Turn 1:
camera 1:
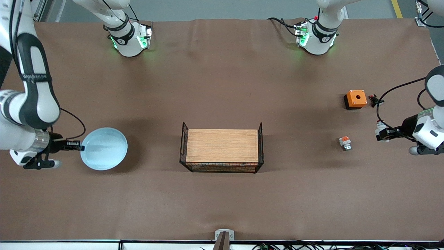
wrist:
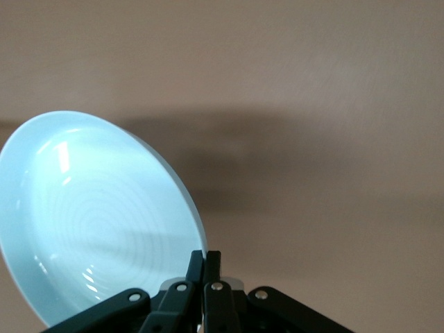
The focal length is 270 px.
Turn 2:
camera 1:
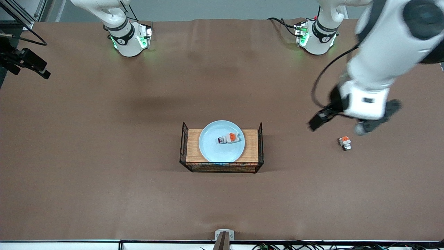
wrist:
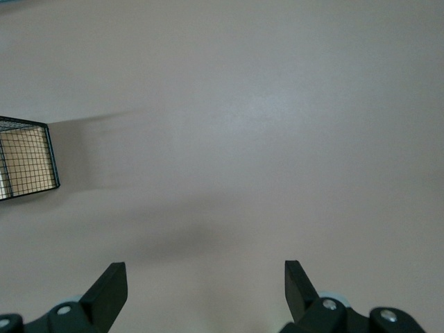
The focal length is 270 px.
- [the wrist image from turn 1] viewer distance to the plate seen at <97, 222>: 19 cm
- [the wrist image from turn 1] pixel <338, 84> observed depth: 27 cm
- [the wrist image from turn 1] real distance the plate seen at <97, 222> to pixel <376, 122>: 27 cm
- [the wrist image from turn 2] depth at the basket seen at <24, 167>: 61 cm
